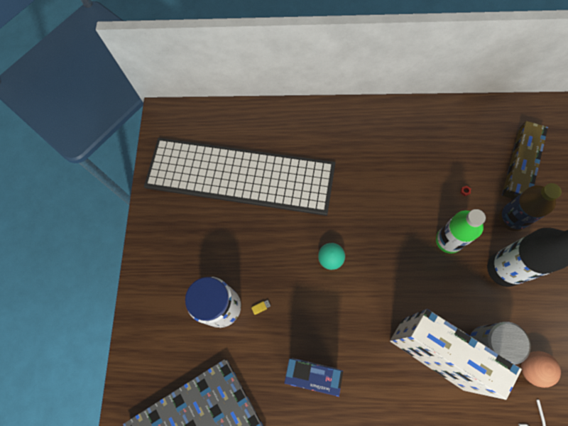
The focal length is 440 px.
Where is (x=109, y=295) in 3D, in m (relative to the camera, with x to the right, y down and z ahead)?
(-0.631, 0.297, 1.591)

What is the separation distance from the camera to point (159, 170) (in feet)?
3.411

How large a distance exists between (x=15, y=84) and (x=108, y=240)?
607 millimetres

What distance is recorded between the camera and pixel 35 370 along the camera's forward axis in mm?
1522

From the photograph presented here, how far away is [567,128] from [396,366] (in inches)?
26.98

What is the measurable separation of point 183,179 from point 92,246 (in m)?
0.819

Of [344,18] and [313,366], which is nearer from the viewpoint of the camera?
[313,366]

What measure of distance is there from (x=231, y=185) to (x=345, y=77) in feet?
1.200

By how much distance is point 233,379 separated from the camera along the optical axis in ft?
2.851

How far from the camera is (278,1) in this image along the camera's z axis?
196.2 cm

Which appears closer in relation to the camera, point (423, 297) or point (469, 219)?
point (469, 219)

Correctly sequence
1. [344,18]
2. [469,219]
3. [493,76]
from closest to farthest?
[469,219], [344,18], [493,76]

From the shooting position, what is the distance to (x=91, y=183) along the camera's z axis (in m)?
1.735

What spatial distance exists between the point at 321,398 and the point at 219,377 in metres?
0.208

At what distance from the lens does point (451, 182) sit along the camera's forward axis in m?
1.003

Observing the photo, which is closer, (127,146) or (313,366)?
(313,366)

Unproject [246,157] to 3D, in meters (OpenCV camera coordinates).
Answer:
(-0.088, -0.131, 1.034)

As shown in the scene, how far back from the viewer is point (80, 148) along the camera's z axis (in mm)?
1262

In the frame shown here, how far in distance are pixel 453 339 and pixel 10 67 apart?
1.456 meters

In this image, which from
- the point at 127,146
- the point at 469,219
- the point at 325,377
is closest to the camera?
the point at 325,377

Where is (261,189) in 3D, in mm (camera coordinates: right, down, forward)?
(-51, -54, 1006)

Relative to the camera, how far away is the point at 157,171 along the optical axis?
3.397 ft

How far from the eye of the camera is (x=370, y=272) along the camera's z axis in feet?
3.116
